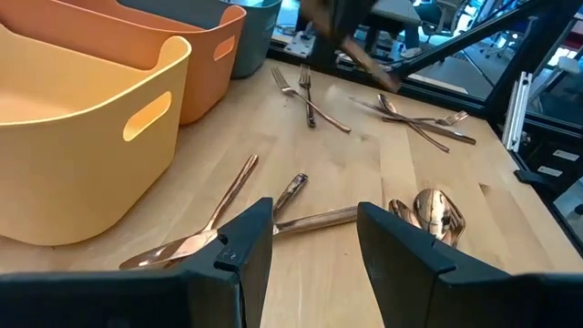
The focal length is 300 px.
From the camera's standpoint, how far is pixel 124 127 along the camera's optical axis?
188 mm

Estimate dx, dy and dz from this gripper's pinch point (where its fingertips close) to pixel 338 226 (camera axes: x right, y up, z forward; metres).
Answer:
(0.033, -0.039, 0.180)

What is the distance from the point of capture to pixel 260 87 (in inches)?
19.55

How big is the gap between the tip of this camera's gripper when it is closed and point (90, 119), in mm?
137

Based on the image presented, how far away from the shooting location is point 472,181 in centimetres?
40.4

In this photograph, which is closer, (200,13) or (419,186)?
(419,186)

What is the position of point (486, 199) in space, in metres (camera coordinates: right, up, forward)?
(0.248, -0.042, 0.376)

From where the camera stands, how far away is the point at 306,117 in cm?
44.7

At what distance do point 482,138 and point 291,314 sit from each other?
480 mm

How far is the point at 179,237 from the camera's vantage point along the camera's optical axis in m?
0.243

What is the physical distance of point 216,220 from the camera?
26.3 centimetres

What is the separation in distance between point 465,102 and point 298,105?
0.362 meters

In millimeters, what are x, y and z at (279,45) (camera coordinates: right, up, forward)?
(-31, 260, 626)

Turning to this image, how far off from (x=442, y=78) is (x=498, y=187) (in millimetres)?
362

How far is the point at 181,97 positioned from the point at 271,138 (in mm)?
144

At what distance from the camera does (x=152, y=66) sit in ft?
0.953

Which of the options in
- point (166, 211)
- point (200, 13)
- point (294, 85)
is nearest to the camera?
point (166, 211)

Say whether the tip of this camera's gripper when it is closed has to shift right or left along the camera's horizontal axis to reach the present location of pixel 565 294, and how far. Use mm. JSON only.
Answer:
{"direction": "right", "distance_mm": 23}

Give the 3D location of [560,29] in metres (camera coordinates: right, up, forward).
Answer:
(0.464, 0.239, 0.509)

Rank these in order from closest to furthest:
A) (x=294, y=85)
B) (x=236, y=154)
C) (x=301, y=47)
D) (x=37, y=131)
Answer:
(x=37, y=131) → (x=236, y=154) → (x=294, y=85) → (x=301, y=47)

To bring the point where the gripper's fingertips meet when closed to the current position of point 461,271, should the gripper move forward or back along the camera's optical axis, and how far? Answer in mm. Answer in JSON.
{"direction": "back", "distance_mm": 50}

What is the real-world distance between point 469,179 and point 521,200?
2.74 inches

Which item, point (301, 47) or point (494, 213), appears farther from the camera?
point (301, 47)

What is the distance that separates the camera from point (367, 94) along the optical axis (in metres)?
0.568

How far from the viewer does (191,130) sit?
36.2cm

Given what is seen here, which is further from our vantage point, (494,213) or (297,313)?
(494,213)

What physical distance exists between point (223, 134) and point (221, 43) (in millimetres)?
106
